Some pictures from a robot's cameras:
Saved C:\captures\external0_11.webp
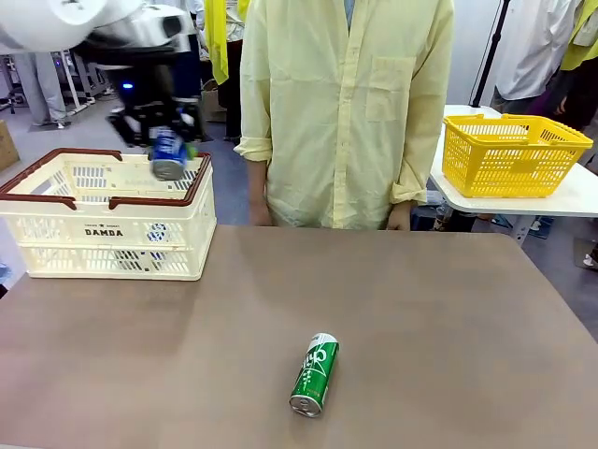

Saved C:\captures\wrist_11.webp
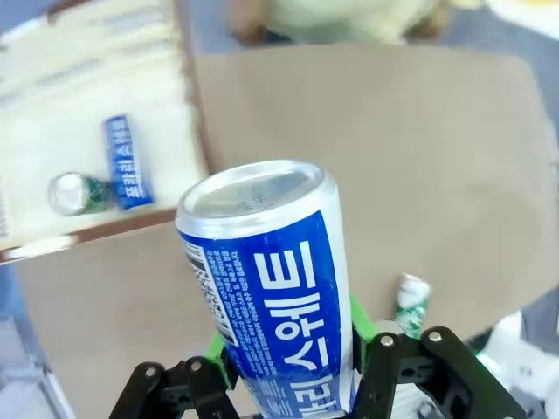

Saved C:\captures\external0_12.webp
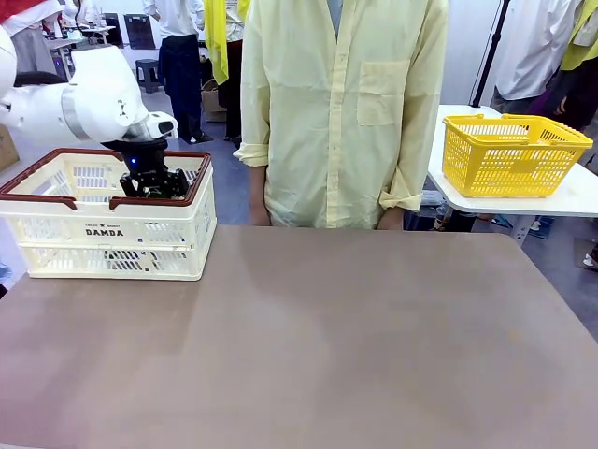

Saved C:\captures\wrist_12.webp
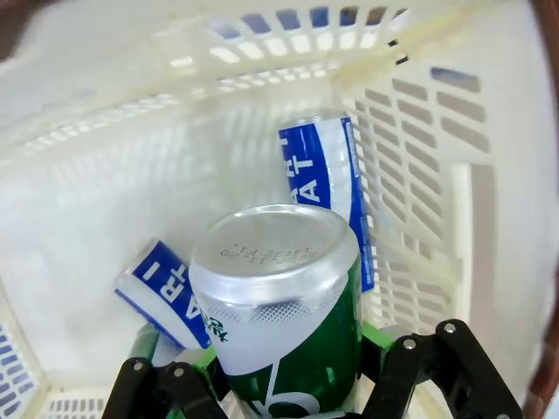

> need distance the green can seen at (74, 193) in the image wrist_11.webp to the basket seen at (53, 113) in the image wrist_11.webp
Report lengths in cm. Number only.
21.6
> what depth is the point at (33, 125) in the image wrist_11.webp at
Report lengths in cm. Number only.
39.5
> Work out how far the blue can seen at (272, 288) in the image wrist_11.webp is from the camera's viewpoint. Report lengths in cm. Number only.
8.4
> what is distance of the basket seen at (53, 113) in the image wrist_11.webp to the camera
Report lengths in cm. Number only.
40.1
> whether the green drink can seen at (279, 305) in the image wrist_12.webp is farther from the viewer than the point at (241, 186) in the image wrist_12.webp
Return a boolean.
false
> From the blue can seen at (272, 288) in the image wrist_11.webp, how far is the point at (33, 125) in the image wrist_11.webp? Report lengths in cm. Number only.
53.6
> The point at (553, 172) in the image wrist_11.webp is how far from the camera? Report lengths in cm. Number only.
58.9
